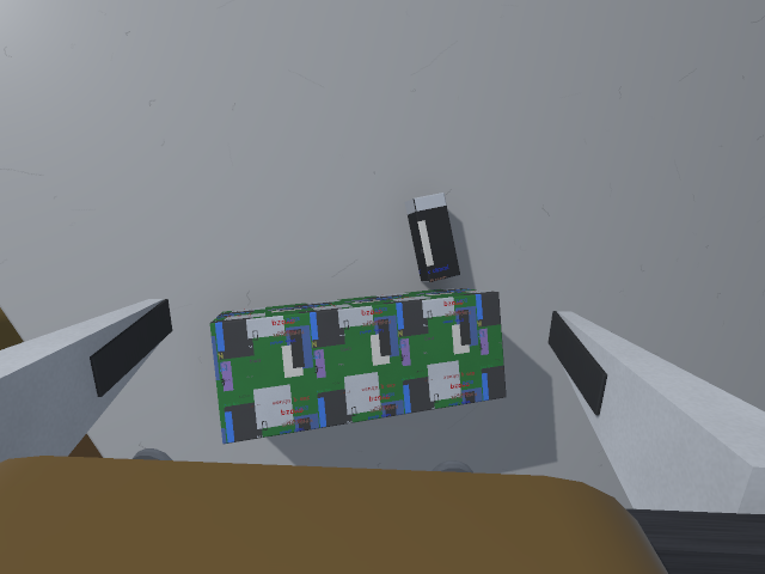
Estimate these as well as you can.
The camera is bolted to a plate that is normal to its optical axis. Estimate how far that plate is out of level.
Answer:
14 degrees.
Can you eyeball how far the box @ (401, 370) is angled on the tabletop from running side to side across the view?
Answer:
5 degrees.
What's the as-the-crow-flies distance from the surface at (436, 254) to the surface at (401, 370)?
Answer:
0.112 m.
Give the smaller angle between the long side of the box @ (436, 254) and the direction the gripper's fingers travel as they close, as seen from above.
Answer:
76 degrees.
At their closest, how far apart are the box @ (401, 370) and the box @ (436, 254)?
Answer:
0.008 m.
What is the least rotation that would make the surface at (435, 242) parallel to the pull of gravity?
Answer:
90 degrees.
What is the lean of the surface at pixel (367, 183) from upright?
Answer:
90 degrees.
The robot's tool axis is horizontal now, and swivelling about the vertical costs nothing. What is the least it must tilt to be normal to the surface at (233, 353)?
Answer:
90 degrees.
